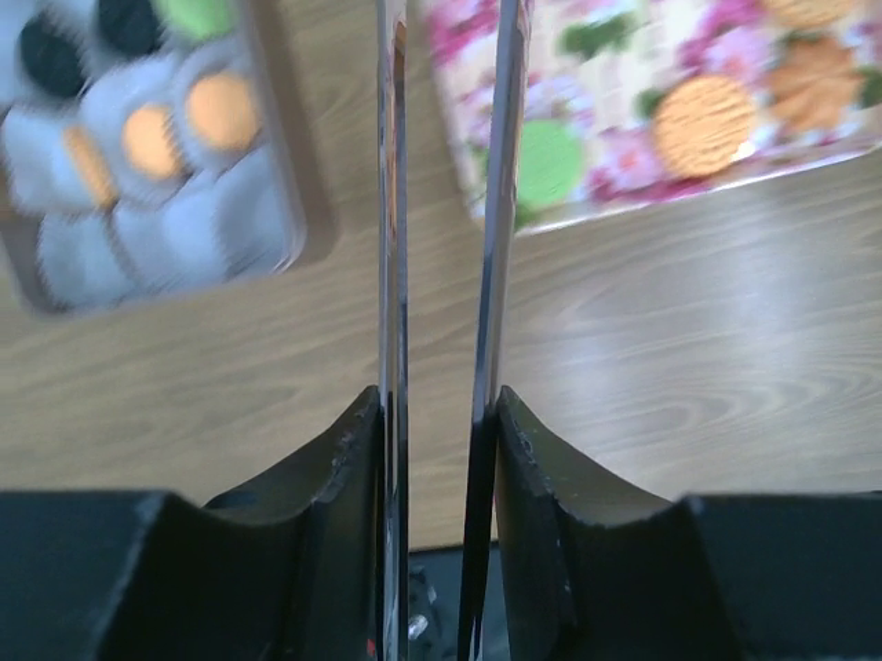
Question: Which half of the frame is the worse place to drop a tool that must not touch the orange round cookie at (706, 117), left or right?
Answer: right

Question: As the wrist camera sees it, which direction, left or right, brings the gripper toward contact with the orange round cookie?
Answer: right

